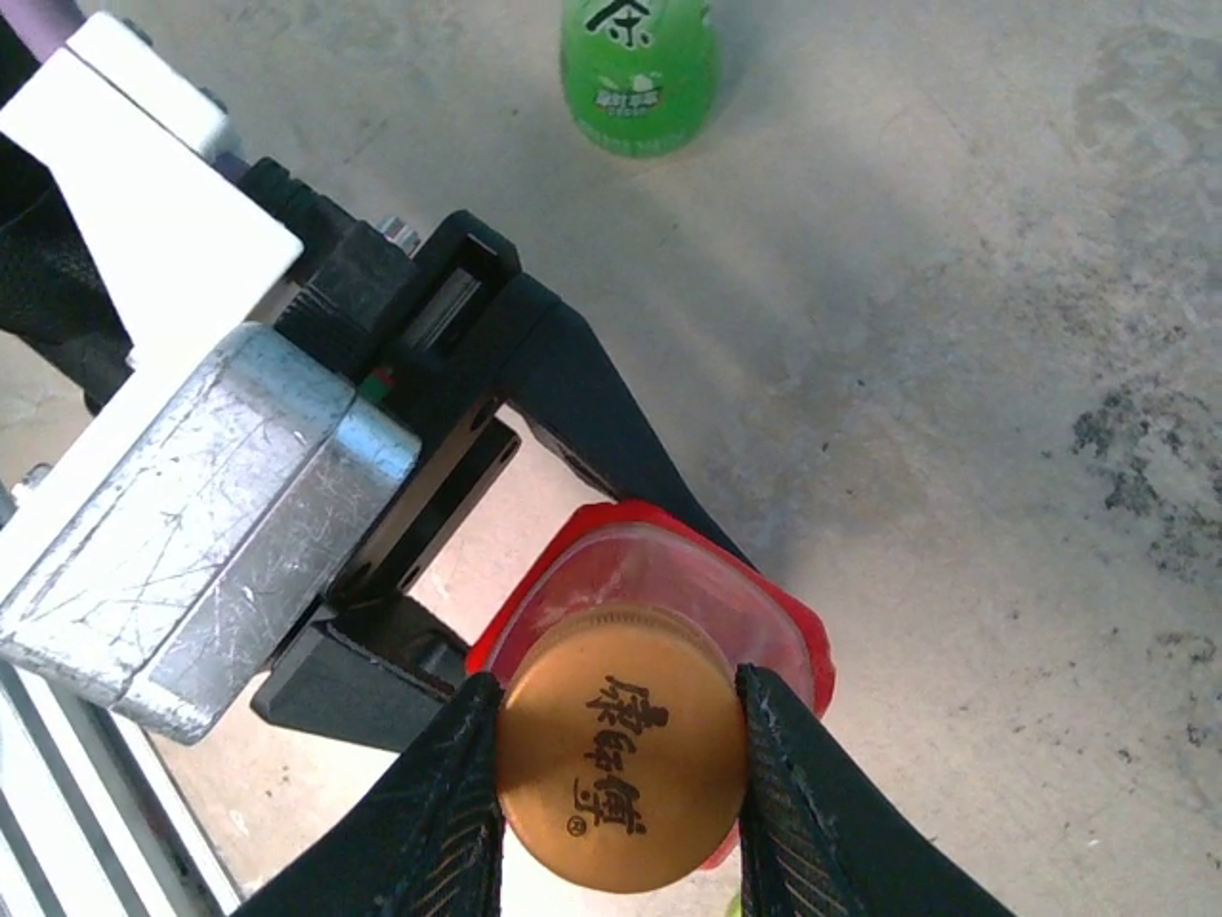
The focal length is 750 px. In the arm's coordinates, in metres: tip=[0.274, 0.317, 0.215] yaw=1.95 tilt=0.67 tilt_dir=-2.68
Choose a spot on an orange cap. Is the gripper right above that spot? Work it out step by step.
Orange cap: pixel (619, 765)
Spot straight below the gripper: (622, 709)
Error right in the picture ~ 0.000 m
Error up in the picture ~ -0.004 m
Picture right, in the arm's axes = (cos(yaw), sin(yaw)) = (cos(1.95), sin(1.95)) = (-0.370, 0.929)
Picture up, in the arm's axes = (-sin(yaw), cos(yaw)) = (-0.929, -0.370)
Move = error right * picture right + error up * picture up = 0.000 * (-0.370, 0.929) + (-0.004) * (-0.929, -0.370) = (0.004, 0.001) m
Target = tip + move = (0.274, 0.317) + (0.004, 0.001) = (0.278, 0.318) m
Length of the move = sqrt(0.004**2 + 0.001**2) = 0.004 m
Lined up (within 0.02 m)? 0.004 < 0.02, so yes
